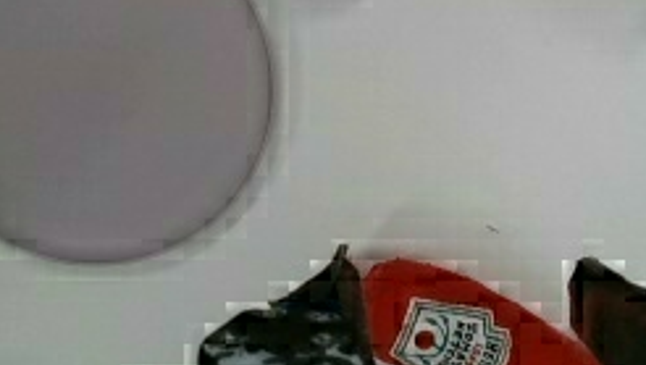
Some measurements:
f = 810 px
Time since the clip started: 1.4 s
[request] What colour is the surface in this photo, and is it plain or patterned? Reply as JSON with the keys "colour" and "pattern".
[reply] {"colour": "white", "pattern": "plain"}
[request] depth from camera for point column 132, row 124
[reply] 54.1 cm.
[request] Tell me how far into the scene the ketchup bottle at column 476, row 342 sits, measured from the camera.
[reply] 54.7 cm.
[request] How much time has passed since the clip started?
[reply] 1.4 seconds have passed since the clip started.
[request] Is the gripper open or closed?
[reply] Open, around a red item
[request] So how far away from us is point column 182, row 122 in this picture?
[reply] 54.4 cm.
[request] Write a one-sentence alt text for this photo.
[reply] A red item with a printed label sits between dark gripper fingers at the bottom edge, with part of a round greyish disc at the upper left.
